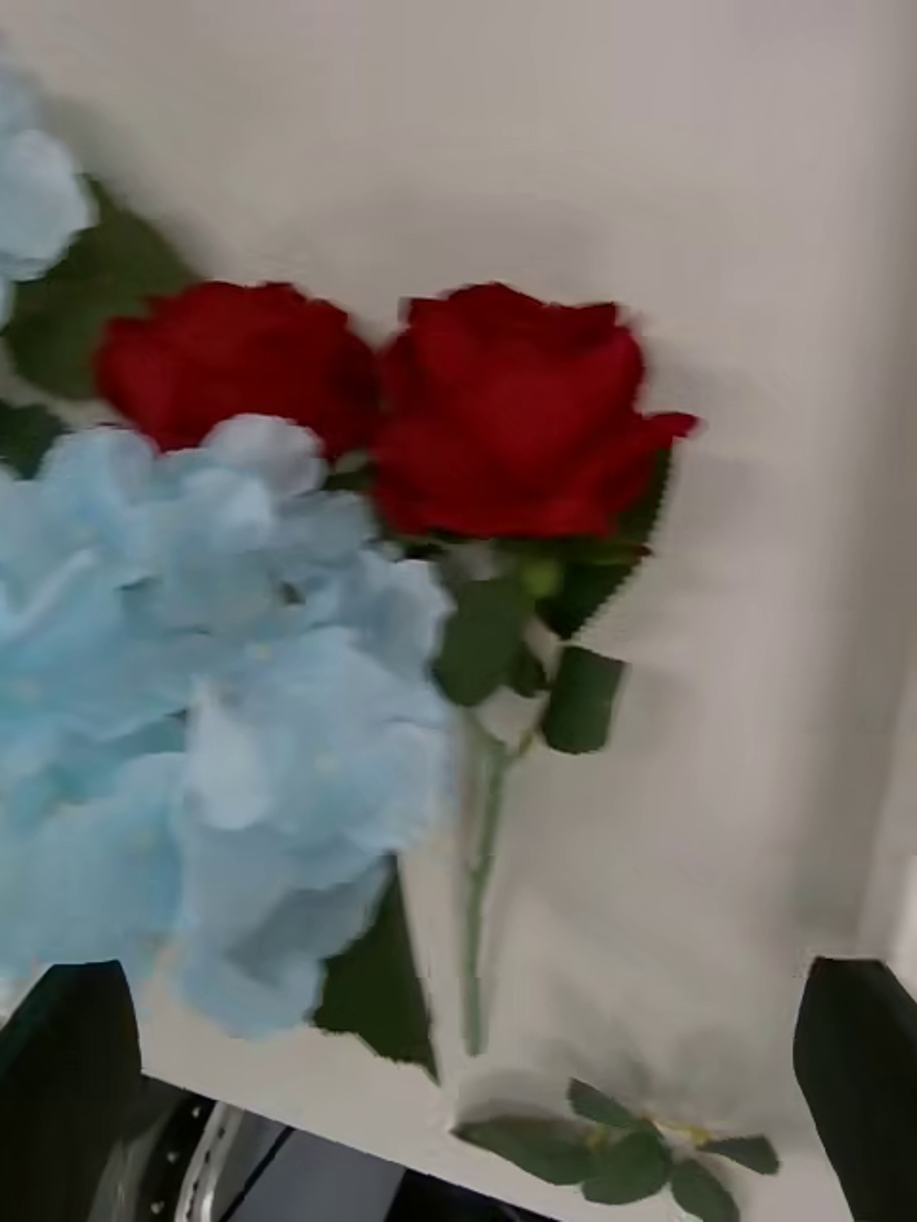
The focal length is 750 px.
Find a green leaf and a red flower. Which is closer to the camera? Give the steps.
Green leaf: at (583, 694), depth: about 24.0 cm
Red flower: at (191, 363), depth: about 20.5 cm
Comparison: 20.5 < 24.0
Closer to the camera: red flower
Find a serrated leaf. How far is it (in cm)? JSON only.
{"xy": [553, 1152], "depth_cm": 33.6}
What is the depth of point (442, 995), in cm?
33.2
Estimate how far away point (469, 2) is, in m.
0.20
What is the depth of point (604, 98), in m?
0.20
